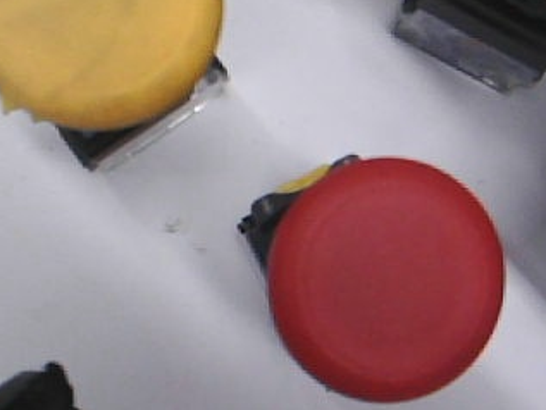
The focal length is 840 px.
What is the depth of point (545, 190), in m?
0.216
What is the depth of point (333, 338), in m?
0.130
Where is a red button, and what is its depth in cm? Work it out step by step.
Pixel: (384, 257)
Endpoints: (385, 159), (385, 400)
Size in the image = 400 - 159 = 241 px
Physical size ≈ 3.8 cm
Depth = focal length · physical size / size in the image = 840 · 3.8 / 241 = 13.2 cm
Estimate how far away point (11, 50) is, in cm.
12.1
